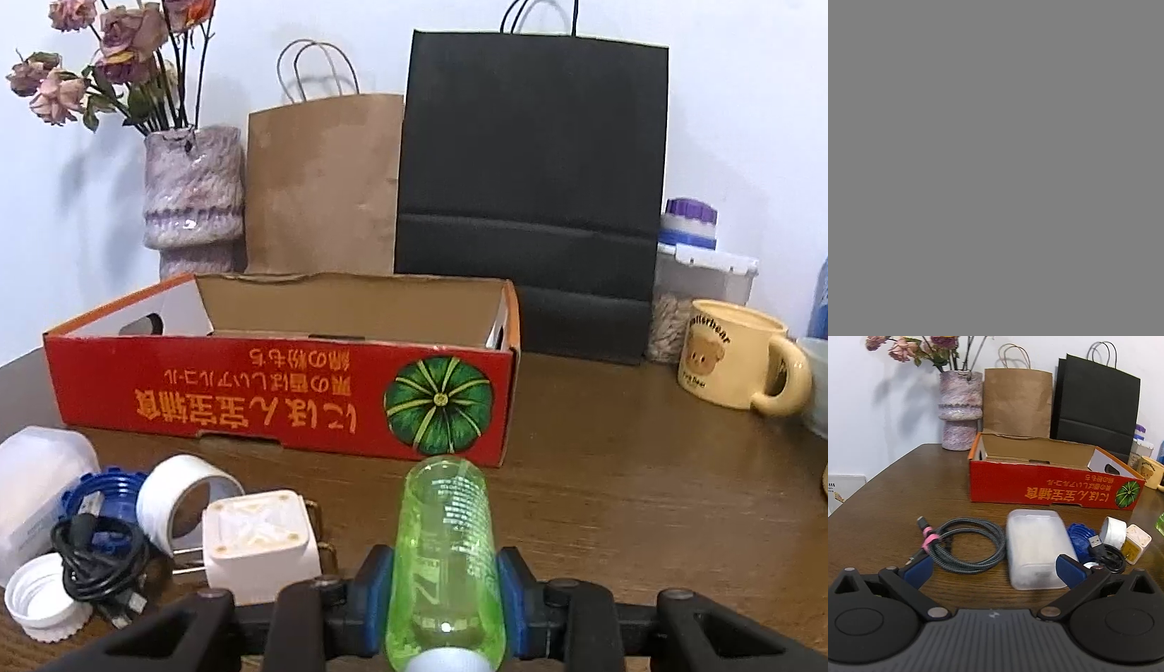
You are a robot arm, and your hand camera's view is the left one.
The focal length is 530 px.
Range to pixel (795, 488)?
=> 26.3 centimetres
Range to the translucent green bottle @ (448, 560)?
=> 11.6 centimetres
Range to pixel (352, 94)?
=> 60.1 centimetres
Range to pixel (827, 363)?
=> 31.7 centimetres
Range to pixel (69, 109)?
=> 49.4 centimetres
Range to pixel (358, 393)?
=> 28.2 centimetres
